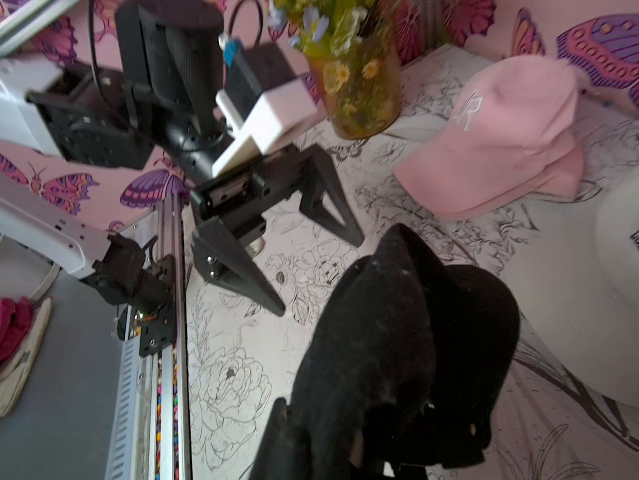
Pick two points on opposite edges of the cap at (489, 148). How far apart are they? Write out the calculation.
Real span ≈ 16.8 cm
Edges: (476, 74), (499, 206)
Span in the image = √((499 - 476)² + (206 - 74)²) = 134 px
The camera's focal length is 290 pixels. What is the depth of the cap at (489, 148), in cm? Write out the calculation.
Distance from the camera = focal length · real span / span in the image = 290 · 16.8 / 134 = 36.4 cm
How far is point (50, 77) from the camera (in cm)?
24.3
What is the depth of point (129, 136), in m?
0.240
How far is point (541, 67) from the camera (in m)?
0.349
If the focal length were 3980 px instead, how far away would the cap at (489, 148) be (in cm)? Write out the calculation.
Distance from the camera = focal length · real span / span in the image = 3980 · 16.8 / 134 = 499.0 cm
